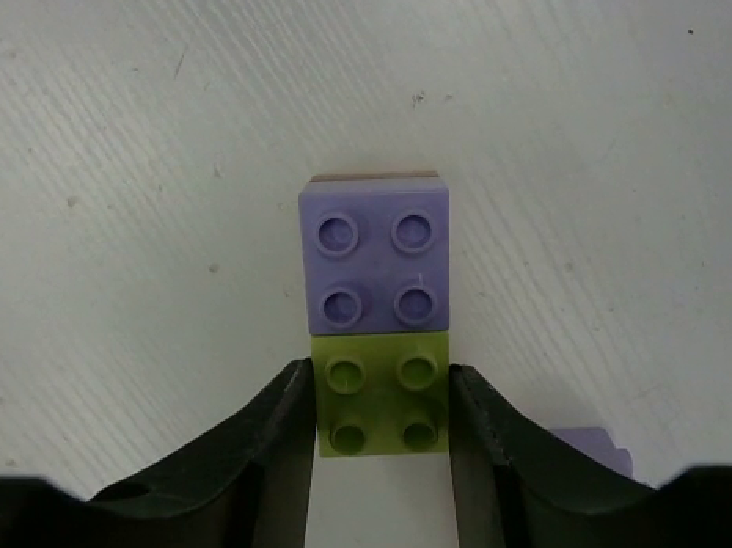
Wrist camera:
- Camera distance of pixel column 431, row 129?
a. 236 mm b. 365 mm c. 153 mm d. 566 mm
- c. 153 mm
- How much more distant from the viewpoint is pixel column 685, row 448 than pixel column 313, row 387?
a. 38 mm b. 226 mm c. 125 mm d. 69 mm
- a. 38 mm
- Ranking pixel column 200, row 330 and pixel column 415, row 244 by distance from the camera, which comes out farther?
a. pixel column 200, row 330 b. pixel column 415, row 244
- a. pixel column 200, row 330
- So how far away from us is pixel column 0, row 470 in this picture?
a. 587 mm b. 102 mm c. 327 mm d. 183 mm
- d. 183 mm
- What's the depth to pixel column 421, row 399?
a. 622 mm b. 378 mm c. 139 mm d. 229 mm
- c. 139 mm
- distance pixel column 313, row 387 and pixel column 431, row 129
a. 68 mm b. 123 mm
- a. 68 mm
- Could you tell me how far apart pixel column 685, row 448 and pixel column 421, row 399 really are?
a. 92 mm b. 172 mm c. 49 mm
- a. 92 mm
